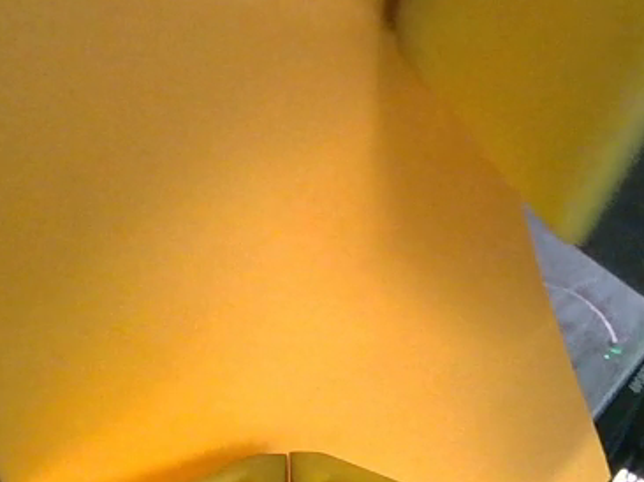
- camera depth of the spot at (178, 187) (m): 0.08
- the spot at (636, 11) depth from viewpoint (m): 0.07
- the spot at (444, 132) distance from the spot at (636, 11) (m): 0.05
- the spot at (613, 333) depth (m): 0.30
- camera-to-spot at (444, 132) distance (m): 0.12
- depth of the spot at (458, 113) (m): 0.09
